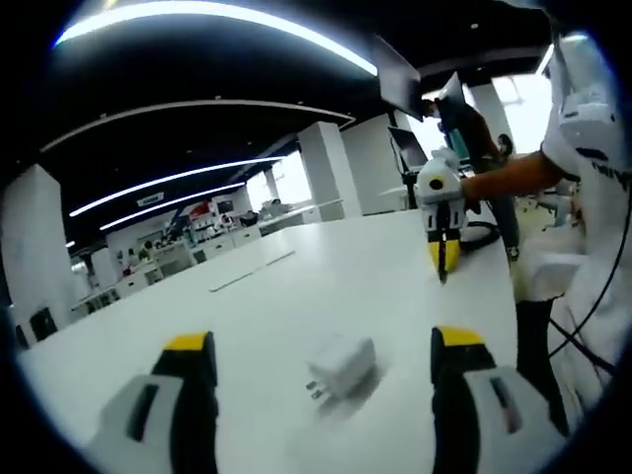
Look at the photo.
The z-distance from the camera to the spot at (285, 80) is 8 feet.
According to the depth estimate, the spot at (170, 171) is 13 feet from the camera.
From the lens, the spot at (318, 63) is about 8 feet away.
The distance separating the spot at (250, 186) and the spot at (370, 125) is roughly 13 feet.
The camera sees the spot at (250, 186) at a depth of 20 feet.
